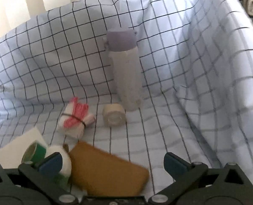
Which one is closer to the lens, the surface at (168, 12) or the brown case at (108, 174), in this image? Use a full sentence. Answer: The surface at (168, 12) and the brown case at (108, 174) differ in depth, and the closer of them is the brown case at (108, 174).
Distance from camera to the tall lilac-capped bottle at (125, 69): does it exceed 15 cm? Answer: Yep
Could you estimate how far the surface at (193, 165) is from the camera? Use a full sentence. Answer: Seen from the camera, the surface at (193, 165) lies at a depth of 8 cm.
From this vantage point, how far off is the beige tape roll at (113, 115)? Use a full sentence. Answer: From where the picture was taken, the beige tape roll at (113, 115) is about 32 cm away.
